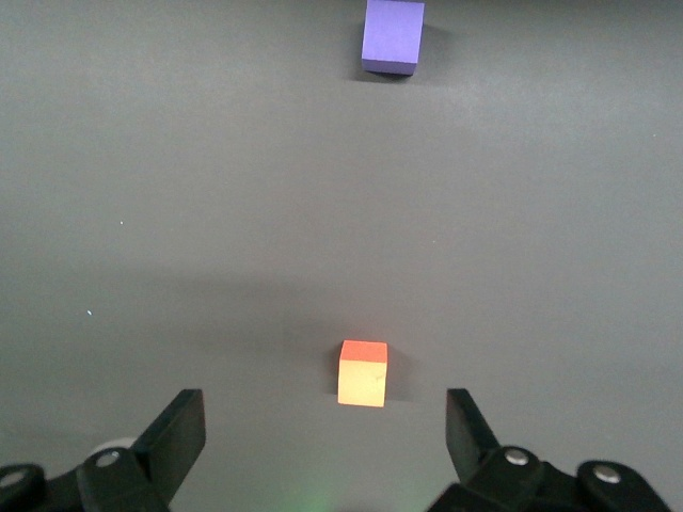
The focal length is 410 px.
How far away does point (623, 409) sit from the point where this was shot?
~56.2cm
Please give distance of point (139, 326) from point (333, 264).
~30.6cm
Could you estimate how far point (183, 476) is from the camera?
~13.2cm
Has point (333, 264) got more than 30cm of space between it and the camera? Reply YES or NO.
YES
